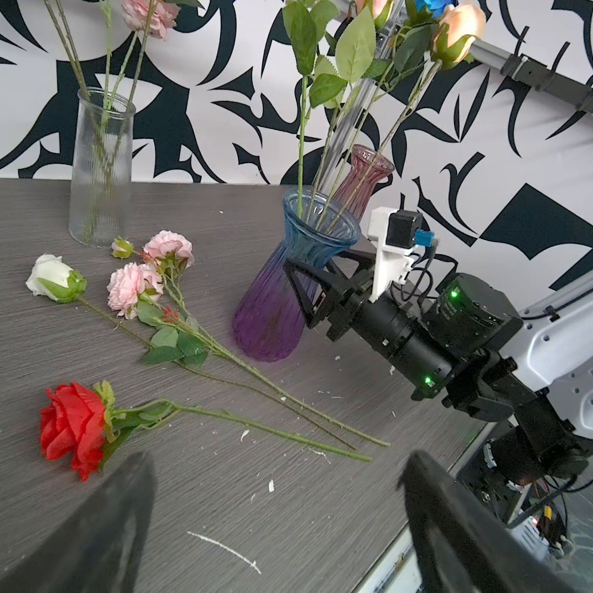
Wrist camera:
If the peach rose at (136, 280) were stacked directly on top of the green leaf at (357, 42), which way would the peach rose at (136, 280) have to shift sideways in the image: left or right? Right
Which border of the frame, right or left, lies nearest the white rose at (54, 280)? Left
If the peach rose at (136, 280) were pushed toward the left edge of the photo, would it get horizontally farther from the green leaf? Yes
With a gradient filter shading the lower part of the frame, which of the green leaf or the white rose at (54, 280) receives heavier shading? The white rose
